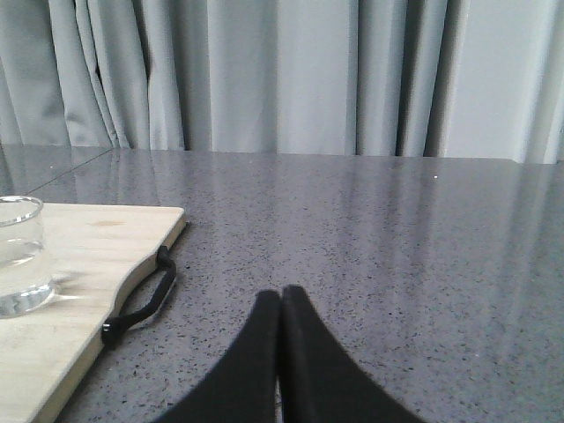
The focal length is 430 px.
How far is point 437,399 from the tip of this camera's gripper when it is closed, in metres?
0.15

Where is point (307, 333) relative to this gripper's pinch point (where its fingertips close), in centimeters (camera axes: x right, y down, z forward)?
(0.4, -0.5, -2.8)

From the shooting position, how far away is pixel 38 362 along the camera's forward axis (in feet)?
0.73

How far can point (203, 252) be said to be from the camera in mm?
382

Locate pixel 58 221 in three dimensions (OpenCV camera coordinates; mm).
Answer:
(-207, 18, 397)

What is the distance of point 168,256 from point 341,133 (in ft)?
1.46

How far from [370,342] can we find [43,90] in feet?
2.32

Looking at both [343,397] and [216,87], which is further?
[216,87]

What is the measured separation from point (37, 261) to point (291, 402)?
243 mm

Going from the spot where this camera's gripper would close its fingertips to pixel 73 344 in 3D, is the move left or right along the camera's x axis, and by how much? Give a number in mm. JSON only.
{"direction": "left", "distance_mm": 115}

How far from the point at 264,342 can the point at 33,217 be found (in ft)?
0.74

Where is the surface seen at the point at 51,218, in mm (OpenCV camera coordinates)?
(-217, 15, 404)

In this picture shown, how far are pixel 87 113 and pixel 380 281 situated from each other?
0.60 meters

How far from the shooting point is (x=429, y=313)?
0.30 m

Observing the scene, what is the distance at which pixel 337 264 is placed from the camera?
1.194 feet

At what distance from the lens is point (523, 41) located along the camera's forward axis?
66.2 cm

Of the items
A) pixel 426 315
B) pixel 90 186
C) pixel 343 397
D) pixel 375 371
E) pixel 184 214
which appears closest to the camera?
pixel 343 397

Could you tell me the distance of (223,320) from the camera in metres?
0.29

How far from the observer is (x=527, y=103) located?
689mm

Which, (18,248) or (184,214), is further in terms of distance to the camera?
(184,214)

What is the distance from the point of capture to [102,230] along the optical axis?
0.38 metres

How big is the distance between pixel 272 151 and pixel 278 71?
133mm

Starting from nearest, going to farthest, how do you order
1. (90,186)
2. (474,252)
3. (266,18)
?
(474,252) → (90,186) → (266,18)

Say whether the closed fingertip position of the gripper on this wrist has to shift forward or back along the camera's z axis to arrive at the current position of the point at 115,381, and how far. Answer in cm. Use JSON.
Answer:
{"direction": "forward", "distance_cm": 11.7}

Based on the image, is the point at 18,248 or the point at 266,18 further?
the point at 266,18

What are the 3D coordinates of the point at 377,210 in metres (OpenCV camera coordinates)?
(0.105, 0.009, 0.490)

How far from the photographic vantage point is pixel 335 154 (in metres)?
0.74
